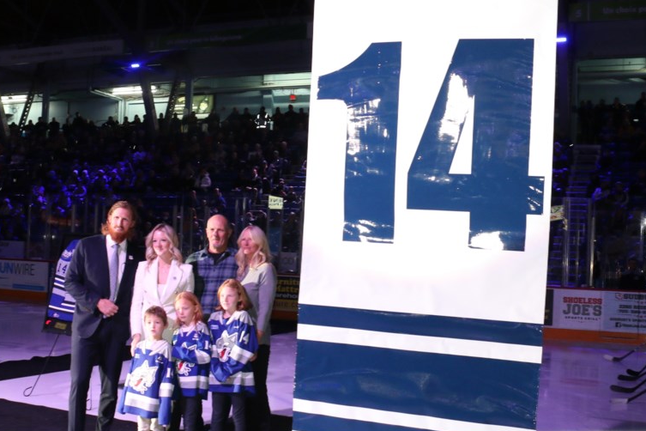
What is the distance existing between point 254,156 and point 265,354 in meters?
15.6

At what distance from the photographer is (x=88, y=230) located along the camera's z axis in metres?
16.8

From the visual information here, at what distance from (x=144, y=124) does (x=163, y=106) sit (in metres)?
5.20

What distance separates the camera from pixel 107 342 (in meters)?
5.33

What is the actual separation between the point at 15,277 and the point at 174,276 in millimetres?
13949

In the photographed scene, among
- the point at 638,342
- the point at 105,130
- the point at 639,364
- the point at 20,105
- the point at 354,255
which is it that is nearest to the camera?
the point at 354,255

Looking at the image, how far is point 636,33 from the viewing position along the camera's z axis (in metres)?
22.1

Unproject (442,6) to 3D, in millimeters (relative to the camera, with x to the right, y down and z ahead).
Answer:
(311, -545, 2029)

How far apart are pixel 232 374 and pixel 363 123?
11.1 feet

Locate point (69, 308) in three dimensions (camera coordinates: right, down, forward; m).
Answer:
(-2.50, 0.92, 7.62)

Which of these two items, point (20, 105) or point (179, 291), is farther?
point (20, 105)

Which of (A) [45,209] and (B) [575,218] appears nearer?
(B) [575,218]

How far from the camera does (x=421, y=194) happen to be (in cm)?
200

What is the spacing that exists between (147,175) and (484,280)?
64.2 ft

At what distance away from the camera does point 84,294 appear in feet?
17.2

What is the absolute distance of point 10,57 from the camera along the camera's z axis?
86.1ft

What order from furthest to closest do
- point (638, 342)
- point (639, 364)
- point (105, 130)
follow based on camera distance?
point (105, 130), point (638, 342), point (639, 364)

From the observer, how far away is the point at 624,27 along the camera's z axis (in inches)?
870

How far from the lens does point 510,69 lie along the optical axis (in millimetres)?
1950

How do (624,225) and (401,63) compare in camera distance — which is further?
(624,225)

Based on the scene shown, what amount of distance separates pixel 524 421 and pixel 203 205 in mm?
14780

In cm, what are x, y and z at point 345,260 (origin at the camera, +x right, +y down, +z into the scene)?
(6, 12, 207)

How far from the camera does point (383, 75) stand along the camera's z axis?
2077 millimetres
